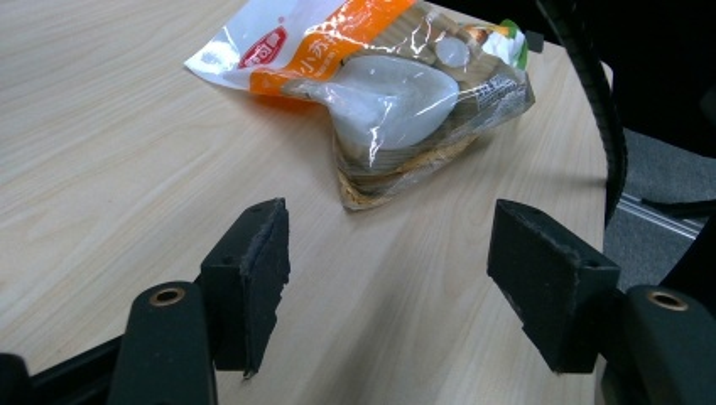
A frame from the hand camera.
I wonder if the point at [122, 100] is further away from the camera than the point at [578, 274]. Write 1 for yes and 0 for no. 1
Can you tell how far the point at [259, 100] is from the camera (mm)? 259 mm.
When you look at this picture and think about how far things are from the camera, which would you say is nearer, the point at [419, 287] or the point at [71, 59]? The point at [419, 287].
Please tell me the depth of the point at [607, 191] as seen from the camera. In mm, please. 248 mm.
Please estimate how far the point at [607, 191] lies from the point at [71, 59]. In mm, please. 389 mm.
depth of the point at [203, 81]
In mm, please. 266 mm.
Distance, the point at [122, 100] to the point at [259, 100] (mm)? 88 mm.
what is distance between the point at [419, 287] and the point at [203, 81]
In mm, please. 211 mm.
